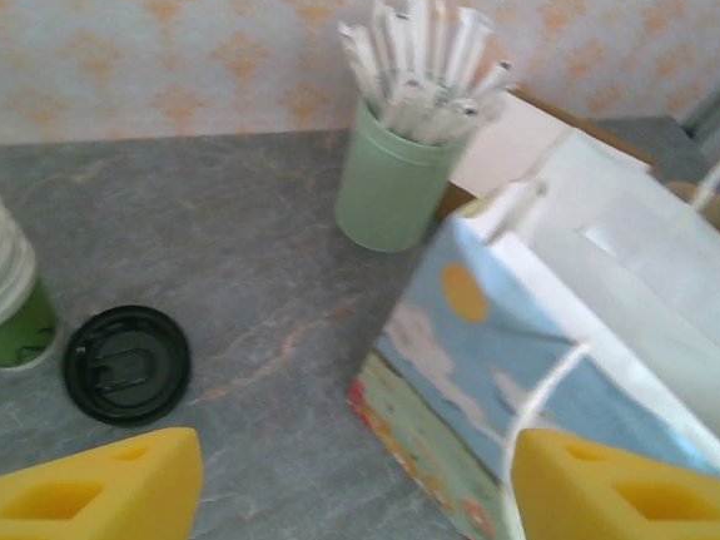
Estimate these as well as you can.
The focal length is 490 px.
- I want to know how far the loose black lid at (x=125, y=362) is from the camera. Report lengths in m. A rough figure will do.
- 0.38 m.
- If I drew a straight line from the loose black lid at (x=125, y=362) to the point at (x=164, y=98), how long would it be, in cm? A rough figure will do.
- Around 30 cm, point to point.
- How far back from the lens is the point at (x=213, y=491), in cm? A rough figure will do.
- 38 cm.
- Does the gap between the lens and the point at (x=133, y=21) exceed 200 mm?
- yep
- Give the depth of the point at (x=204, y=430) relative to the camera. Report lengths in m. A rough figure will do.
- Around 0.40 m.
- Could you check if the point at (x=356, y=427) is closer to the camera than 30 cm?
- nope
